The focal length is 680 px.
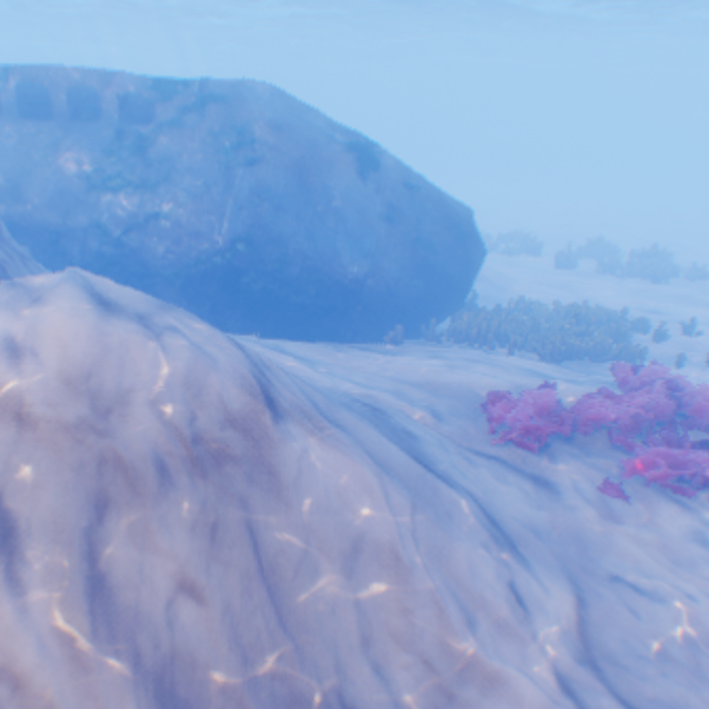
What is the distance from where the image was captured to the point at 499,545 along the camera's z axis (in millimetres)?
8142

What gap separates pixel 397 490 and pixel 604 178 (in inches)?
3359

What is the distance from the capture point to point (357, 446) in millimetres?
7438

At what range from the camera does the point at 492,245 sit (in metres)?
32.9

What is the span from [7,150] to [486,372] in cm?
1256

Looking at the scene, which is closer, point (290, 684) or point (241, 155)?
point (290, 684)

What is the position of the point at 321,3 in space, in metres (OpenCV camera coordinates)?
(-2.53, -23.07, 45.91)

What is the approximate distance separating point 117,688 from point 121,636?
393 millimetres

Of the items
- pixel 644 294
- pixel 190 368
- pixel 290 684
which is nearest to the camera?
pixel 290 684

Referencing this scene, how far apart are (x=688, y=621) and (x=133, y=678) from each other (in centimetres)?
667

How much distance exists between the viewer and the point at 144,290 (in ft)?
51.2

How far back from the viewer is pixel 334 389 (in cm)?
1081

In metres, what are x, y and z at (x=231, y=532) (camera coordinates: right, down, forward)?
(-1.10, 1.57, 5.75)

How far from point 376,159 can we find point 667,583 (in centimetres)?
1149

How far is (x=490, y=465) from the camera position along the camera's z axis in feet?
33.0

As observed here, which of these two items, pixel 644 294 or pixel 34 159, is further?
pixel 644 294

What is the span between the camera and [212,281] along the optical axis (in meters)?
15.5

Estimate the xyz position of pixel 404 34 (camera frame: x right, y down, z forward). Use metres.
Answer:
(3.82, -28.24, 62.87)

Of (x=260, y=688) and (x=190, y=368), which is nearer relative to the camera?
(x=260, y=688)

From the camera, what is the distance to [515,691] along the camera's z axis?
686cm

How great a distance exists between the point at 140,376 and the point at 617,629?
19.7ft

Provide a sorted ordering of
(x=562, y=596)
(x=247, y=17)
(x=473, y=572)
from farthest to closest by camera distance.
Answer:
(x=247, y=17)
(x=562, y=596)
(x=473, y=572)

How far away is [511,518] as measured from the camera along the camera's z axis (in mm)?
8902
